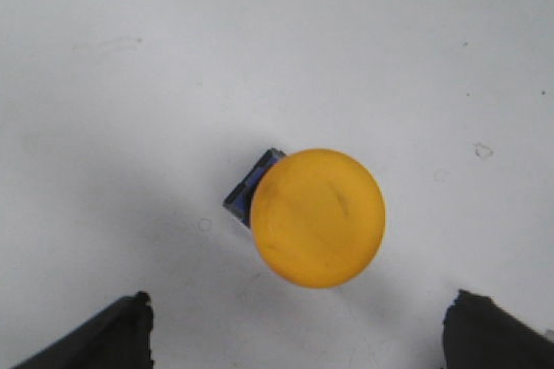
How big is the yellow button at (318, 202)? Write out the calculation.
Actual size ≈ 3.8 cm
Endpoints: (318, 149), (318, 287)
Size in pixels = 287 - 149 = 138 px
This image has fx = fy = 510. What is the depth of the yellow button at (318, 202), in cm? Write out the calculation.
Depth = focal length × actual size / size in pixels = 510 × 3.8 / 138 = 14.0 cm
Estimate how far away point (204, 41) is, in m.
0.20
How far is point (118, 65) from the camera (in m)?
0.19
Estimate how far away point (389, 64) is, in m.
0.22
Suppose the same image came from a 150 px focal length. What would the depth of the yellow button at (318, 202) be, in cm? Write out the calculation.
Depth = focal length × actual size / size in pixels = 150 × 3.8 / 138 = 4.1 cm
